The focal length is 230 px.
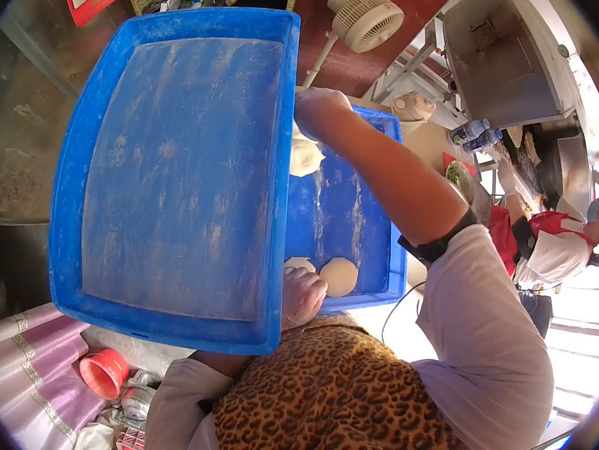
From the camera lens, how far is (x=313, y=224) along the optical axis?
0.519 meters

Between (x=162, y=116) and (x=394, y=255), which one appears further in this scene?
(x=394, y=255)

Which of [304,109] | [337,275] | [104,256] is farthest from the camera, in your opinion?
[337,275]

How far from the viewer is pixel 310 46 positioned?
1.019m

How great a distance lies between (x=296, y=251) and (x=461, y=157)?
2.778 feet

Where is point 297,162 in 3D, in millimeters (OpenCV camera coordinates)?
(-5, -139, 502)

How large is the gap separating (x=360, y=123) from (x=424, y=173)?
10.6 centimetres

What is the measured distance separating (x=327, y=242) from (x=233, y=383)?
354 mm

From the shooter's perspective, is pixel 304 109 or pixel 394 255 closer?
pixel 304 109

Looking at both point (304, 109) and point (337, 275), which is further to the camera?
point (337, 275)

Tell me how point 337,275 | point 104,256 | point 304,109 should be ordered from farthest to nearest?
point 337,275, point 304,109, point 104,256

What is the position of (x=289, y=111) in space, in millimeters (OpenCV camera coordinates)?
(-11, -122, 228)

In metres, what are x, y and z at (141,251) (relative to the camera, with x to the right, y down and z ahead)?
(-0.204, 0.036, 0.247)

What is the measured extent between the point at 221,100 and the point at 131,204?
0.191 meters

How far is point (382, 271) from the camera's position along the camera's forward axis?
0.547 m

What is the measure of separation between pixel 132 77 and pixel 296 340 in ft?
1.693

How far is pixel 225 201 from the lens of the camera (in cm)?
27.3

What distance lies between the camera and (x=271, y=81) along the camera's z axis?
298 mm

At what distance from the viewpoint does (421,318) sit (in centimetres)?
27.8

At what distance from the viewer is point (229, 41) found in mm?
286

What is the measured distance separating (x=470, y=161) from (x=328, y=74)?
0.948 m

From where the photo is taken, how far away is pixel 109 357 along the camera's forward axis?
0.844m

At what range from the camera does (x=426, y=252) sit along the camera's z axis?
0.263m
